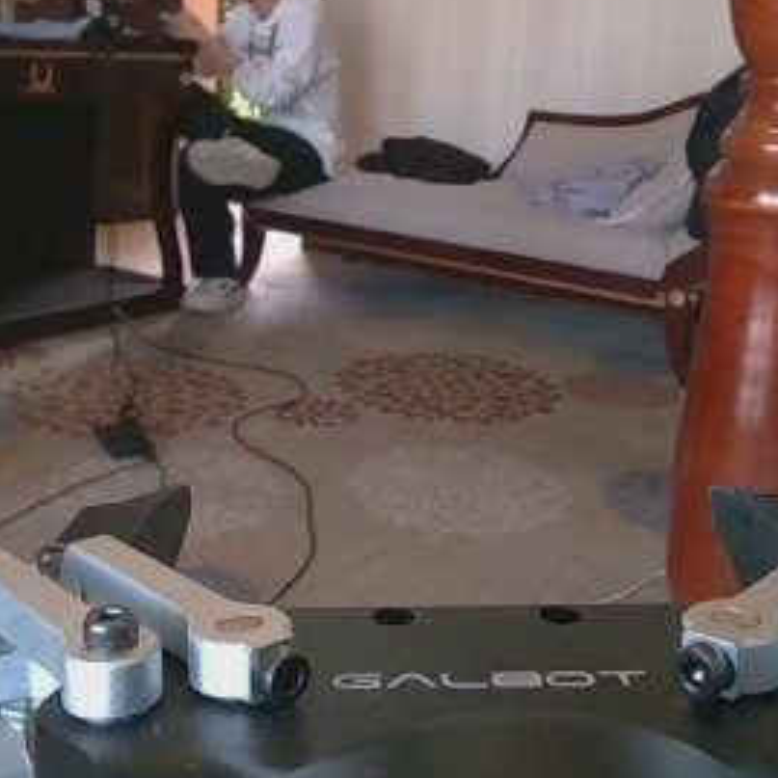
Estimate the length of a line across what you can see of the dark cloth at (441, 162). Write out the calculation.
Real span ≈ 41.7 cm
Edges: (380, 150), (493, 173)
Span in the image = √((493 - 380)² + (173 - 150)²) = 115 px
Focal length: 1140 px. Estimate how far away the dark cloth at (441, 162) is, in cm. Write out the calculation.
Depth = focal length × real span / span in the image = 1140 × 41.7 / 115 = 413.4 cm
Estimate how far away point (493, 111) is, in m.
4.16
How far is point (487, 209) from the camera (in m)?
3.50
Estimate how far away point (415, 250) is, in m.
3.50
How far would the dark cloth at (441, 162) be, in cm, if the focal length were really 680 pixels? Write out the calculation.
Depth = focal length × real span / span in the image = 680 × 41.7 / 115 = 246.6 cm
